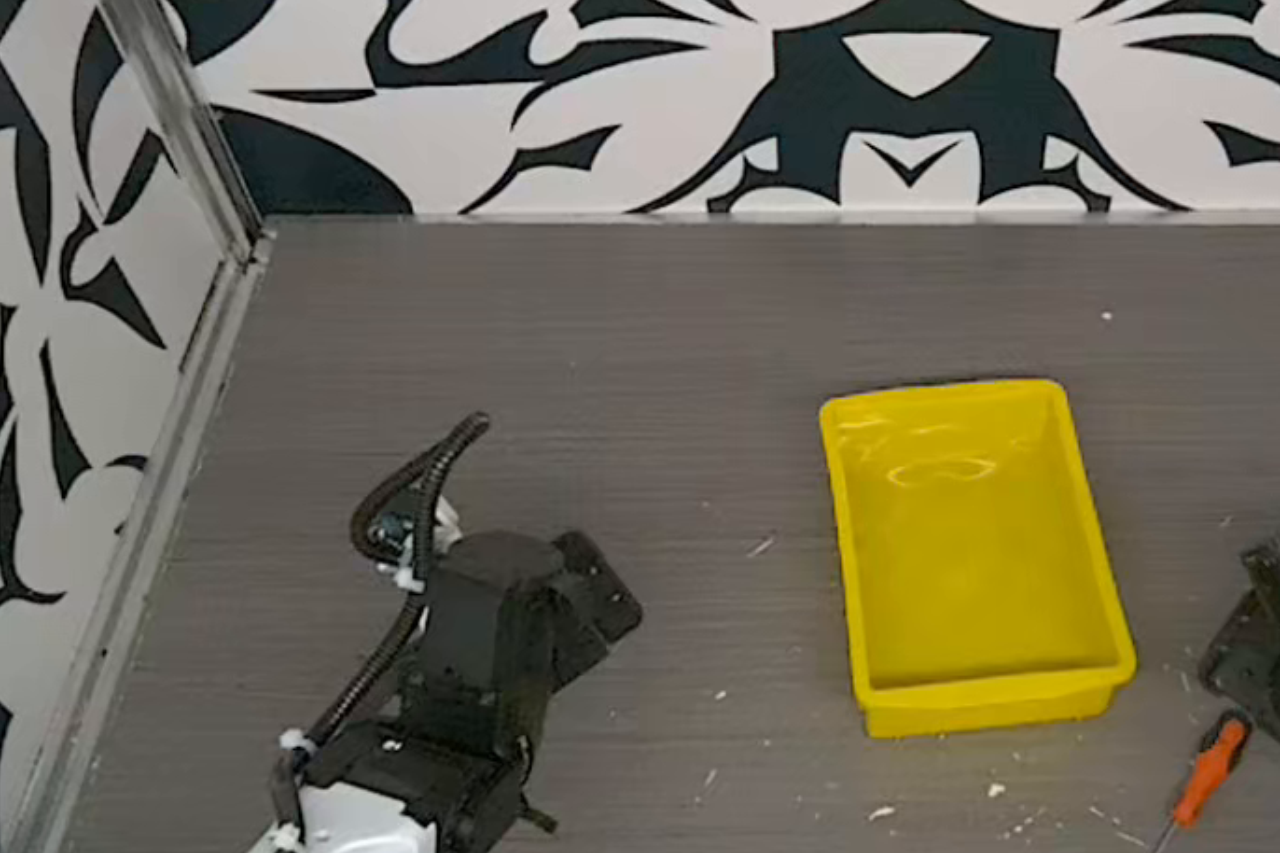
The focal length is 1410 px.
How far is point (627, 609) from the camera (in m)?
0.817
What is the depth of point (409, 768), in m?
0.630
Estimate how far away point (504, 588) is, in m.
0.659
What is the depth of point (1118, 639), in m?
0.903
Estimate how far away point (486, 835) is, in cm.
64.6
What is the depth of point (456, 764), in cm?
63.2
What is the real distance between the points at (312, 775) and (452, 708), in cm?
7.7
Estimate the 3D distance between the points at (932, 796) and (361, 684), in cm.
39.1
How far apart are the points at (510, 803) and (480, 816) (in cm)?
3.3
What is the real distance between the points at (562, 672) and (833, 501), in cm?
23.7
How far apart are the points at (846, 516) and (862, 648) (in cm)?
9.9
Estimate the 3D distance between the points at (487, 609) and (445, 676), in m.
0.042
